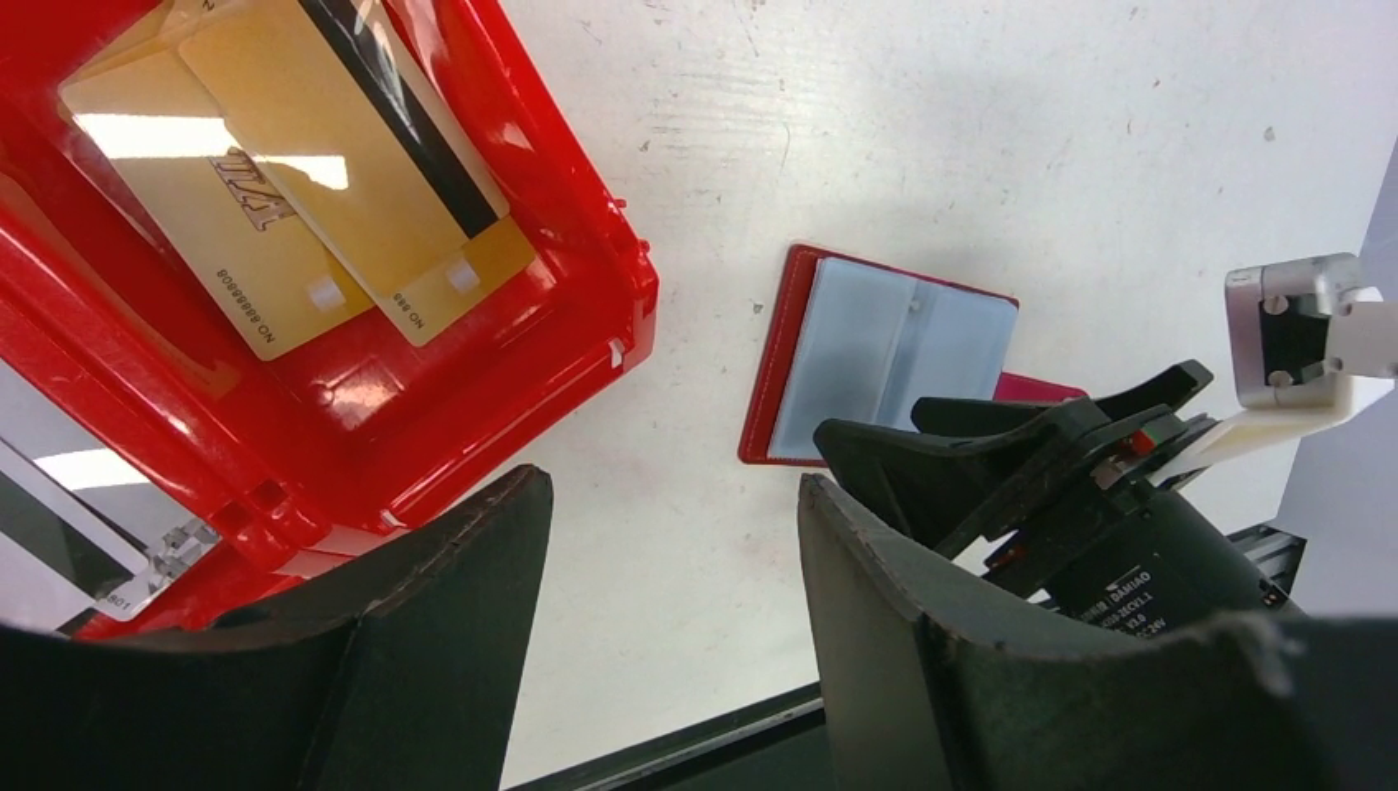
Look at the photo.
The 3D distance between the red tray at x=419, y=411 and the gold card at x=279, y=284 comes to 62 millimeters.
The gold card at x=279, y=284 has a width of 33 millimeters.
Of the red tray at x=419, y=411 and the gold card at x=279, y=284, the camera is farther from the red tray.
